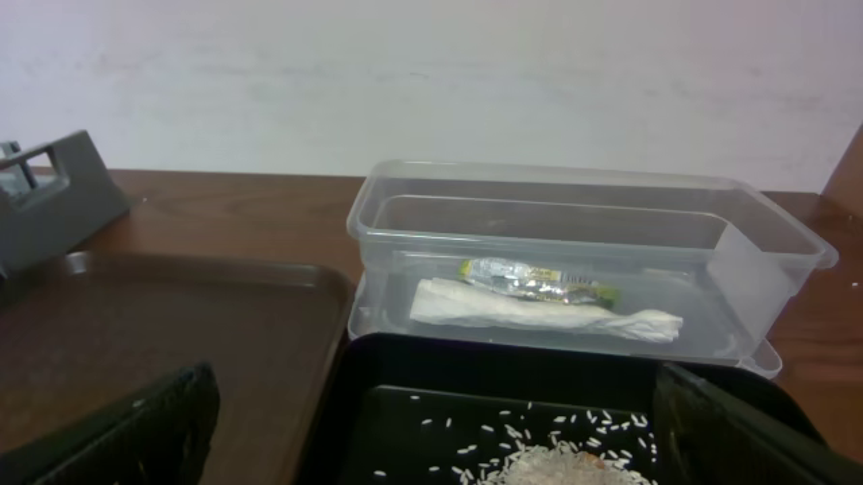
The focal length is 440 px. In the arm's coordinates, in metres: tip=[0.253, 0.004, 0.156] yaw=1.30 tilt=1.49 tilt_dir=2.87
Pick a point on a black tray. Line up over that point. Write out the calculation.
Black tray: at (472, 379)
Going straight down, the gripper lands: below the picture
Gap right in the picture ~ 0.028 m
Gap up in the picture ~ 0.146 m
Picture right, in the arm's axes = (cos(yaw), sin(yaw)) = (cos(1.30), sin(1.30)) = (0.267, 0.964)
Picture up, in the arm's axes = (-sin(yaw), cos(yaw)) = (-0.964, 0.267)
Move = gap right * picture right + gap up * picture up = 0.028 * (0.267, 0.964) + 0.146 * (-0.964, 0.267) = (-0.133, 0.066) m
Target = tip + move = (0.253, 0.004) + (-0.133, 0.066) = (0.120, 0.070) m
Length of the move = sqrt((-0.133)**2 + 0.066**2) = 0.148 m
Already lined up (within 0.02 m)? 0.148 >= 0.02, so no
